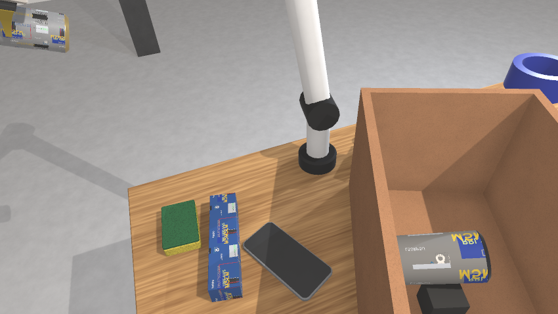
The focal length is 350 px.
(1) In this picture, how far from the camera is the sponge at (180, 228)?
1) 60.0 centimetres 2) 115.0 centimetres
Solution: 1)
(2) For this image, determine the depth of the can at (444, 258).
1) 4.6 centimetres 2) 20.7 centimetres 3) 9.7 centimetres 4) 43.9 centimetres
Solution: 4)
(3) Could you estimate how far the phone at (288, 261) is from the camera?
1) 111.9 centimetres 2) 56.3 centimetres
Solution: 2)
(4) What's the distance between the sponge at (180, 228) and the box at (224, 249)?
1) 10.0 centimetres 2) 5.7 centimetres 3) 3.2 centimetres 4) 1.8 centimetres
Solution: 1)
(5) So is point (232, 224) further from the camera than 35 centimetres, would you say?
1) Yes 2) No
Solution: 1)
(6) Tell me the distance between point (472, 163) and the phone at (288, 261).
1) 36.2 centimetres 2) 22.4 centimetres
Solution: 1)
